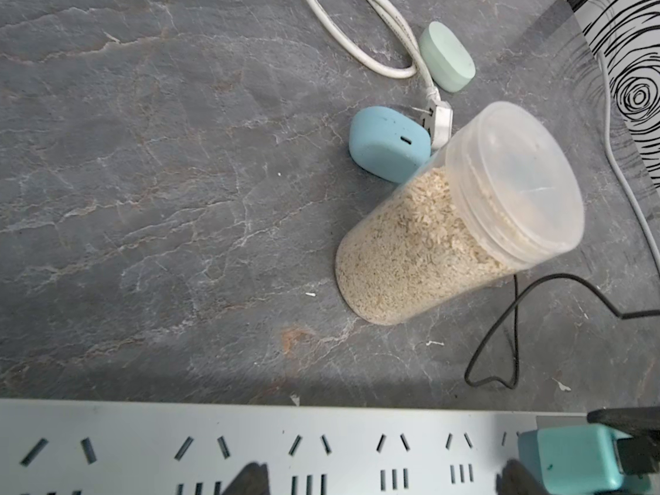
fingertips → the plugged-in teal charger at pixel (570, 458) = 14.2 centimetres
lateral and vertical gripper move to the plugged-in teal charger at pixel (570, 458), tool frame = right: 9.2 centimetres; down: 8.6 centimetres
